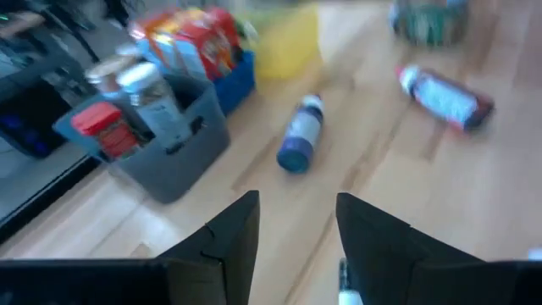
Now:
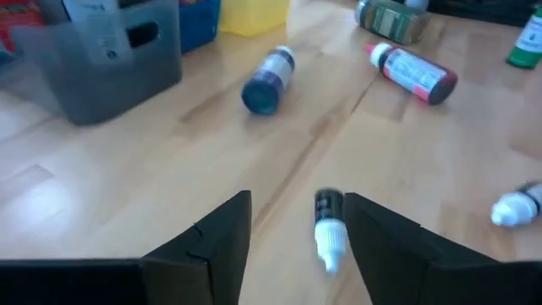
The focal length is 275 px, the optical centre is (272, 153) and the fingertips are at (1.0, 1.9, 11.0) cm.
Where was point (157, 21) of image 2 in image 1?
[202, 114]
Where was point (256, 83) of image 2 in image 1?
[285, 152]
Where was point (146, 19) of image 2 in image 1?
[196, 115]
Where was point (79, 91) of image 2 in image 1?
[159, 183]
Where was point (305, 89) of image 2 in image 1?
[337, 135]
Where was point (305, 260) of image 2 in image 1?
out of view
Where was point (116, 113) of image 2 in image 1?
[185, 190]
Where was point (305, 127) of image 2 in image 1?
[336, 183]
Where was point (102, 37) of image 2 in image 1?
[174, 136]
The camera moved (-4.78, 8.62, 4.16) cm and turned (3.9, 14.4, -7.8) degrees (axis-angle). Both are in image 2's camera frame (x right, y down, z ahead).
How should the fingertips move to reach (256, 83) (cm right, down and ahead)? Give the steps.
Match in image 1: (285, 152)
Lens distortion: small
Corrected for the turn = (285, 152) rotated by (-3.9, -14.4, 7.8) degrees = (214, 168)
Disparity in y = 168 − 83 = 85 px
Pixels from centre = 168 − 153 = 15 px
Depth = (focal length × move down − pixels from centre × move ahead) ÷ disparity = (275 × 8.62 − 15 × 4.16) ÷ 85 = (2370.5 − 62.4) ÷ 85 = 2308.1 ÷ 85 = 27.2 cm
Right of the camera = (x − centre x) × depth ÷ focal length = (256 − 272) × 27.2 ÷ 275 = -1.6 cm
Down from the camera = (y − centre y) × depth ÷ focal length = (83 − 153) × 27.2 ÷ 275 = -6.9 cm
From the fingertips = (right, down, depth) − fingertips = (-1.6, -6.9, 27.2) − (1.0, 1.9, 11.0) = (-2.6, -8.8, 16.2) cm
Would closing now pinch that exact spot? no
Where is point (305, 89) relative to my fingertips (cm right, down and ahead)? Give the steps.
Match in image 1: (337, 135)
Lens distortion: small
Corrected for the turn = (337, 135) rotated by (-3.9, -14.4, 7.8) degrees = (267, 158)
Disparity in y = 158 − 89 = 69 px
Pixels from centre = 158 − 153 = 5 px
Depth = (focal length × move down − pixels from centre × move ahead) ÷ disparity = (275 × 8.62 − 5 × 4.16) ÷ 69 = (2370.5 − 20.8) ÷ 69 = 2349.7 ÷ 69 = 34.1 cm
Right of the camera = (x − centre x) × depth ÷ focal length = (305 − 272) × 34.1 ÷ 275 = 4.1 cm
Down from the camera = (y − centre y) × depth ÷ focal length = (89 − 153) × 34.1 ÷ 275 = -7.9 cm
From the fingertips = (right, down, depth) − fingertips = (4.1, -7.9, 34.1) − (1.0, 1.9, 11.0) = (3.1, -9.8, 23.1) cm
Would closing now pinch that exact spot? no
